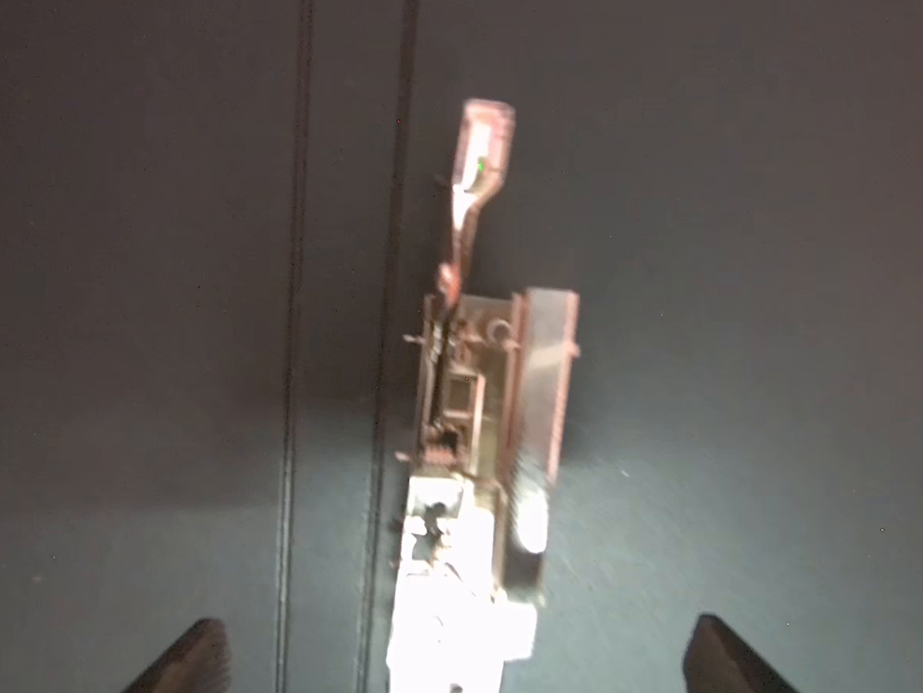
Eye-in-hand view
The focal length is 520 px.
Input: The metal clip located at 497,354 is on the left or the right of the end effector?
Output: right
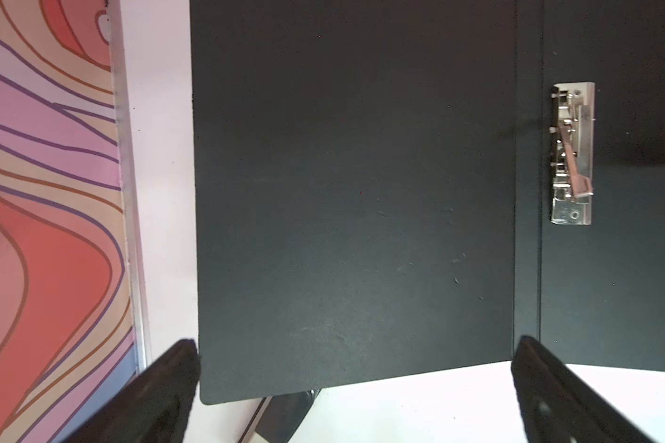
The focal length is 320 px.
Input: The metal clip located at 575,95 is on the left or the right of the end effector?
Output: right
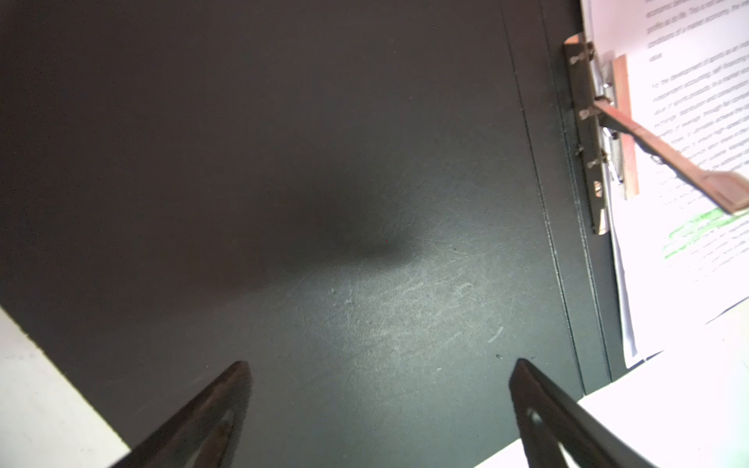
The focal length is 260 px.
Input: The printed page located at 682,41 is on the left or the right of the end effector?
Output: right
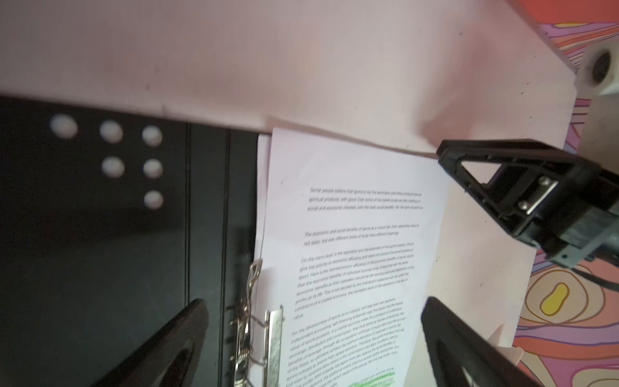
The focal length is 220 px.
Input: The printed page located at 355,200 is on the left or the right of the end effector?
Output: right
